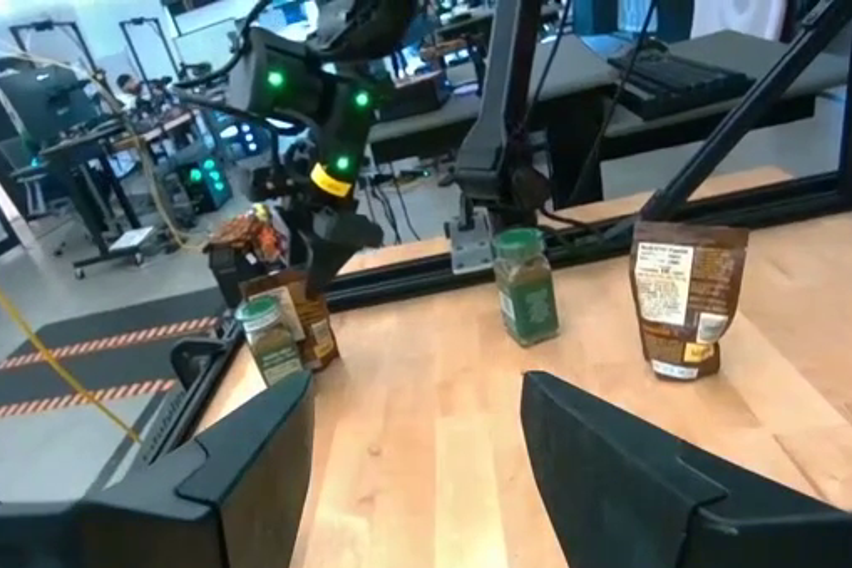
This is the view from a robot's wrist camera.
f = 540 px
Operator: What's the spacing between the jaw tips and the packet @ 688,258? Tell me briefly.
Robot: The Euclidean distance from the gripper fingertips to the packet @ 688,258 is 14.9 in.
